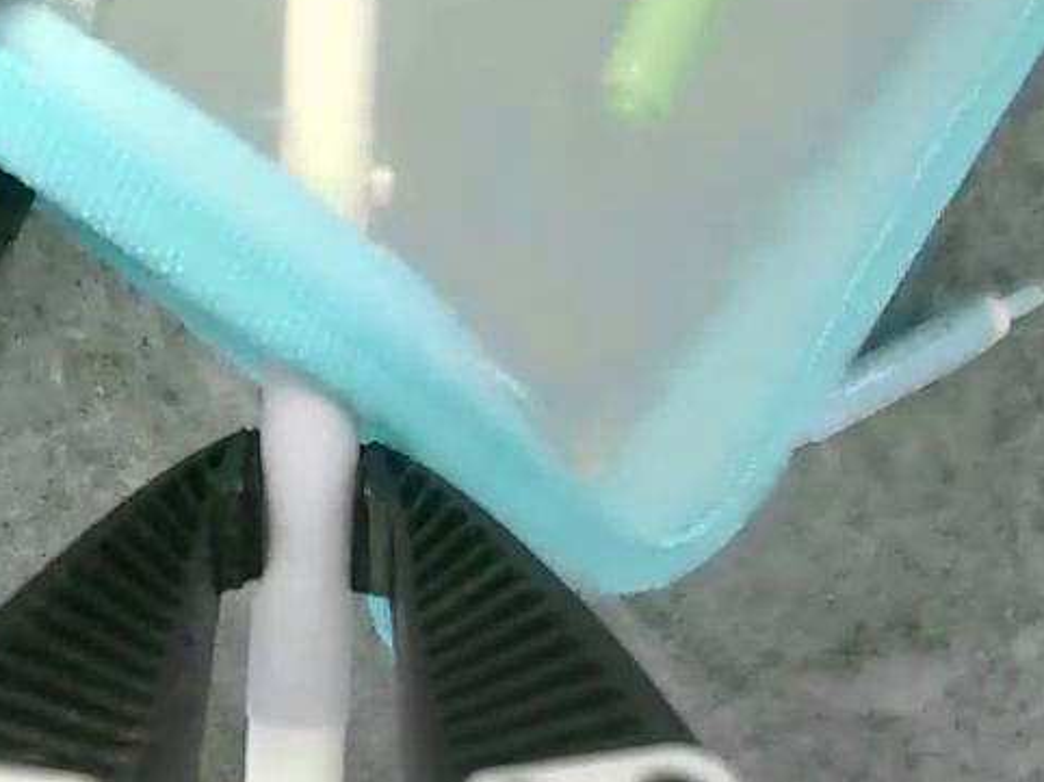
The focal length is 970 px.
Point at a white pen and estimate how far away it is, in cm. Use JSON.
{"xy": [302, 683], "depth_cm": 13.1}
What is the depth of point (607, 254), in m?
0.209
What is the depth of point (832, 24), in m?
0.200
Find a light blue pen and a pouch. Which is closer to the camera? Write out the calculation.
Light blue pen: pixel (932, 347), depth ~ 22.7 cm
Pouch: pixel (531, 118), depth ~ 20.3 cm
Compare the depths: 20.3 < 22.7
Closer to the camera: pouch
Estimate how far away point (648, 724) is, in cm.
8.4
